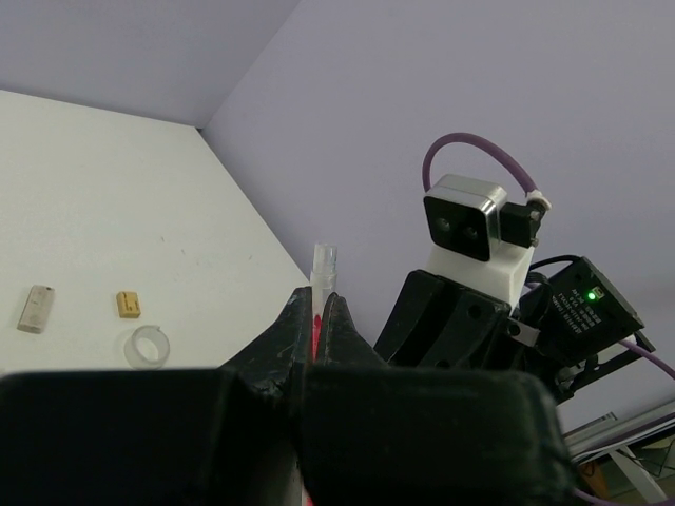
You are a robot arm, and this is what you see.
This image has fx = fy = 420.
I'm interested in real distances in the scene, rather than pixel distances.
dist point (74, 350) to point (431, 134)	65 cm
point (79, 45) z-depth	62 cm
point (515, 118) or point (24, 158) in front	point (24, 158)
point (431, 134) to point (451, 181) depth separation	53 cm
